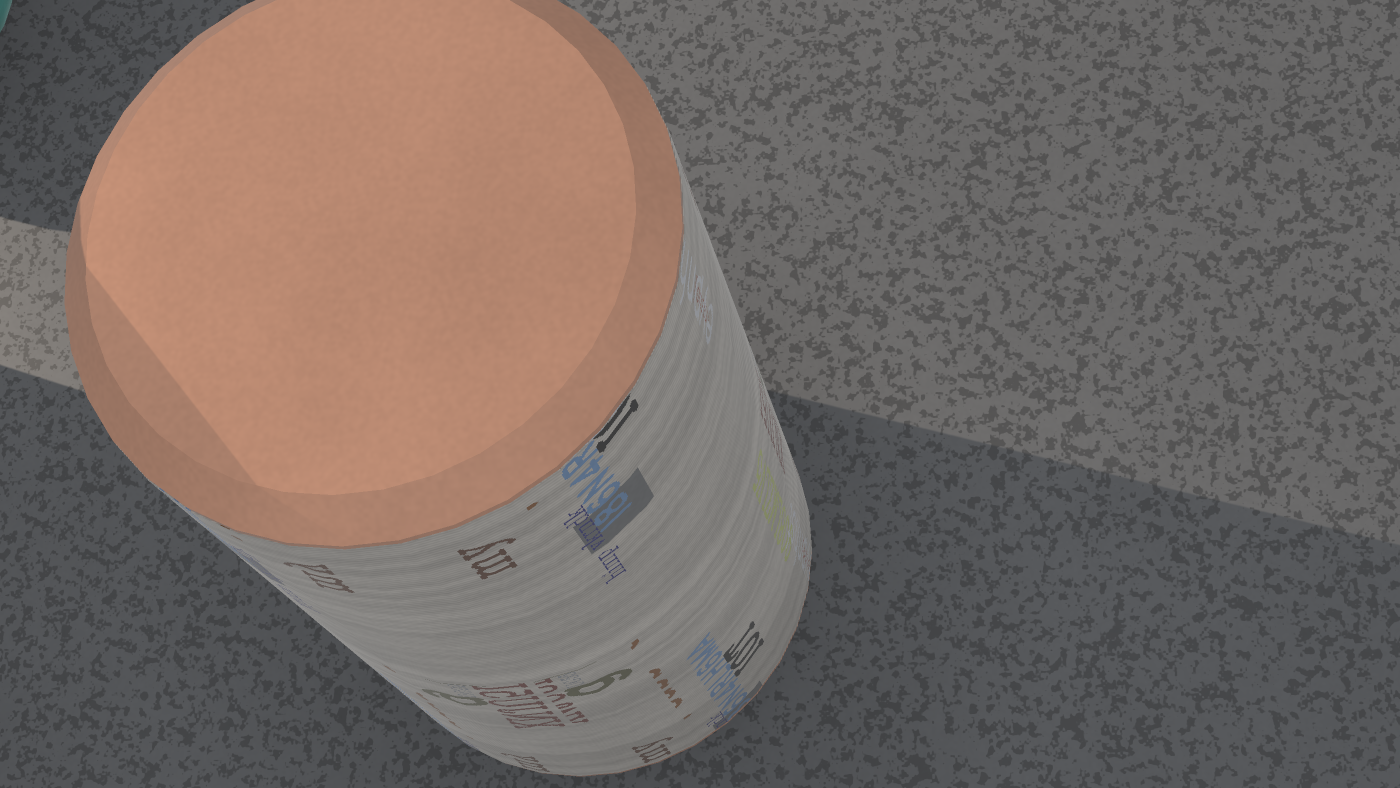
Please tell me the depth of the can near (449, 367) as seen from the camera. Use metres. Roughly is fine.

Roughly 0.23 metres.

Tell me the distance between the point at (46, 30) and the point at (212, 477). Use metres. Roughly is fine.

Roughly 0.19 metres.

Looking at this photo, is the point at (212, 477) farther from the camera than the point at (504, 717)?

Nope.

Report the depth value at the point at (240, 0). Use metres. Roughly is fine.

Roughly 0.40 metres.

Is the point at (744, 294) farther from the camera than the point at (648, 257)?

Yep.

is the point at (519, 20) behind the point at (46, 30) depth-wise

Nope.

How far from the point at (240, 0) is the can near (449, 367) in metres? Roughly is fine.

Roughly 0.19 metres.

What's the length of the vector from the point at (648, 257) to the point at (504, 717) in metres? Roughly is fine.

Roughly 0.09 metres.

